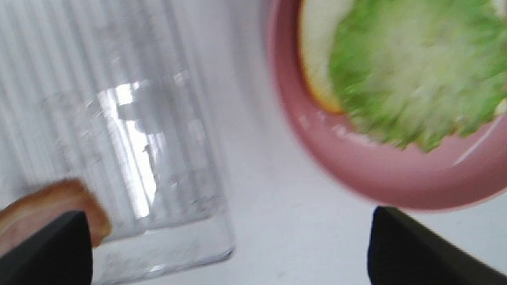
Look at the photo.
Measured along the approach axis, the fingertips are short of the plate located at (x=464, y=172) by 0.162m.
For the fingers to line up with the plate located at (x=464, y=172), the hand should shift 0.164m to the right.
